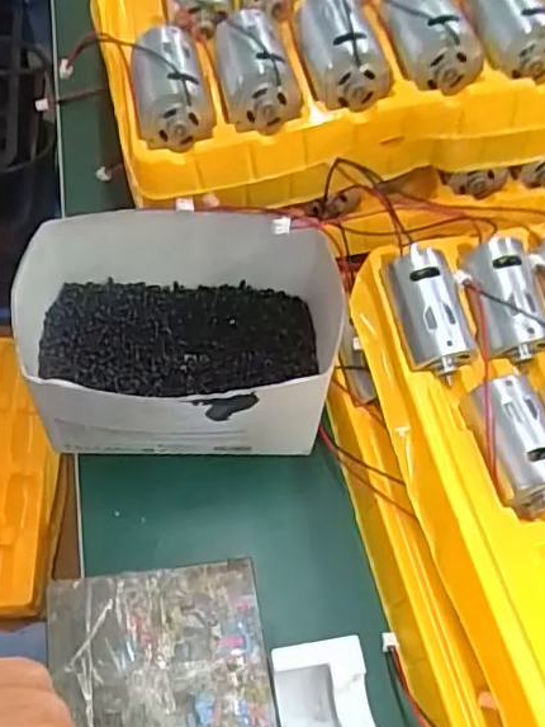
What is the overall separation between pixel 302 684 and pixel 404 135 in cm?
26.6

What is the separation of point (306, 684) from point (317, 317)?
0.199 metres

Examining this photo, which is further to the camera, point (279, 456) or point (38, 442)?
point (38, 442)

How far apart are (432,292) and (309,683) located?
0.194 m

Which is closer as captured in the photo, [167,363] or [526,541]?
[526,541]

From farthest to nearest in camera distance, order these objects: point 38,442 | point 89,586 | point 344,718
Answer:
point 38,442 > point 89,586 > point 344,718

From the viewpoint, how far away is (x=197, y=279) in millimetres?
406

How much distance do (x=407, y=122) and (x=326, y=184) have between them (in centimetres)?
5.1

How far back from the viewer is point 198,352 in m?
0.403

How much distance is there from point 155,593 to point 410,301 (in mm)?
189

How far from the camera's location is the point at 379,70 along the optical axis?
0.343m

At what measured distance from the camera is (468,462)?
0.333 meters

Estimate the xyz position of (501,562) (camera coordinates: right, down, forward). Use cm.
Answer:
(9.9, 8.6, 30.8)

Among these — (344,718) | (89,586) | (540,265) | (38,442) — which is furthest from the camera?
(38,442)

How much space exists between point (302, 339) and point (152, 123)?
13.4 cm

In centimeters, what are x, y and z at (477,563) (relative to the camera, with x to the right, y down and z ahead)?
(8.9, 8.8, 31.0)

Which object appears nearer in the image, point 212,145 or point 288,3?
point 212,145

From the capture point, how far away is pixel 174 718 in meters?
0.298

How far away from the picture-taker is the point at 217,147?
0.343 meters

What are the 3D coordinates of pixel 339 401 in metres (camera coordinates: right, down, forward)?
(0.035, 0.021, 0.384)

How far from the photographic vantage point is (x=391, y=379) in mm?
360

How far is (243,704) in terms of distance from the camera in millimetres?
304

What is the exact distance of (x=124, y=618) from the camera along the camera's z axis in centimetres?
32.1
